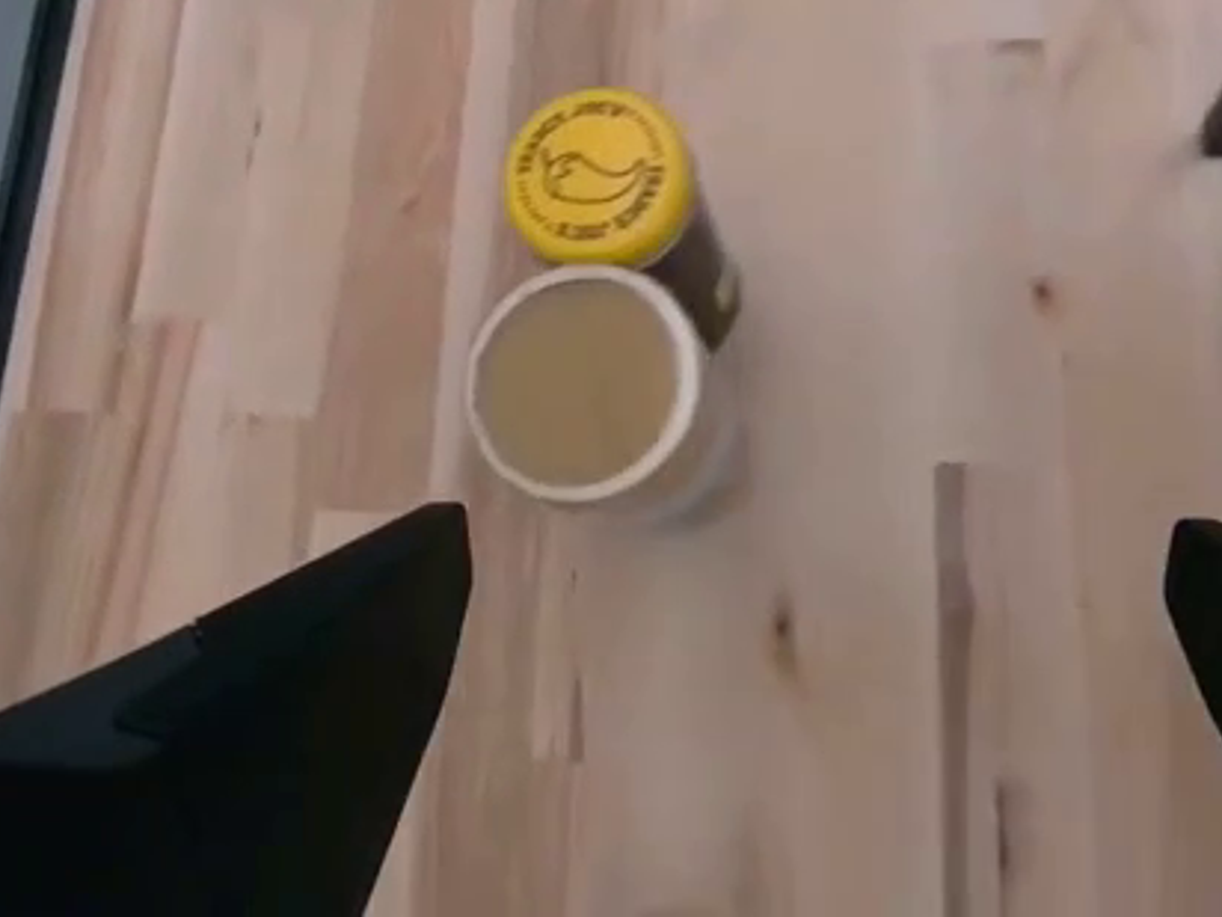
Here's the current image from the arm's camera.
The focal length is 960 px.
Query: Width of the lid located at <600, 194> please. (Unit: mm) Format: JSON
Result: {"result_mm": 46}
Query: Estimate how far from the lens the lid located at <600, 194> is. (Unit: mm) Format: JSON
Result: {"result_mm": 240}
